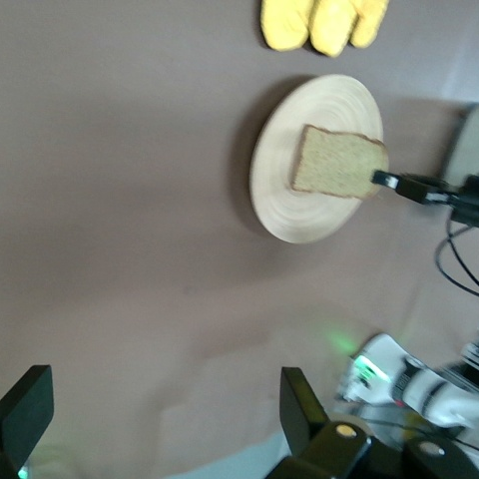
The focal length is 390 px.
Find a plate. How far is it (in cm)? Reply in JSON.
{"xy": [291, 204], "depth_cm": 72.2}
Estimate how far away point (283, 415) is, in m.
0.146
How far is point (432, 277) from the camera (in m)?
1.154
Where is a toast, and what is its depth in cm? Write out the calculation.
Pixel: (338, 164)
Endpoints: (335, 195), (346, 132)
Size in pixels = √((346 − 335)² + (195 − 132)²) = 64 px
True size ≈ 11.8 cm
Depth = focal length × true size / size in pixels = 390 × 11.8 / 64 = 71.9 cm
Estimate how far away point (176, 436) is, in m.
0.856
